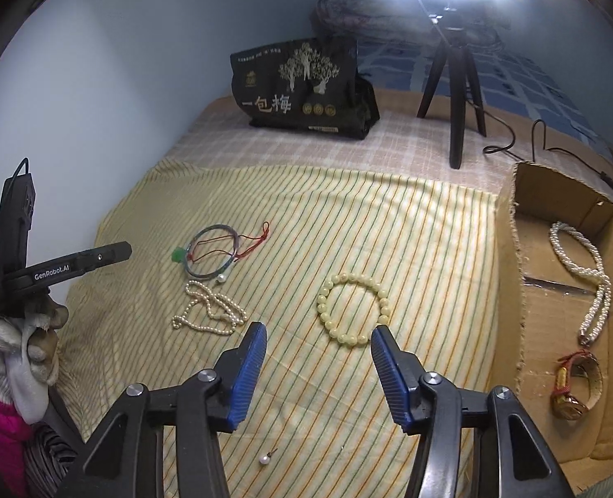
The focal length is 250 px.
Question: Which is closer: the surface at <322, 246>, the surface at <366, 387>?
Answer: surface at <366, 387>

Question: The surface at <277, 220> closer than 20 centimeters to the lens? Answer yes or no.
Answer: no

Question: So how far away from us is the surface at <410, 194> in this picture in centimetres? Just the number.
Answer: 24.1

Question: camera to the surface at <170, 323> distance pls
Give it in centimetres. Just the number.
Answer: 23.2

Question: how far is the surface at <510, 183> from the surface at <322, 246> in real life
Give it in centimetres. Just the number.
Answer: 18.2

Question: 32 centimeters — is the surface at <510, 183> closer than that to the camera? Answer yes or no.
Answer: yes

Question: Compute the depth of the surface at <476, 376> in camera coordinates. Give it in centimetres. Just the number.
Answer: 13.8

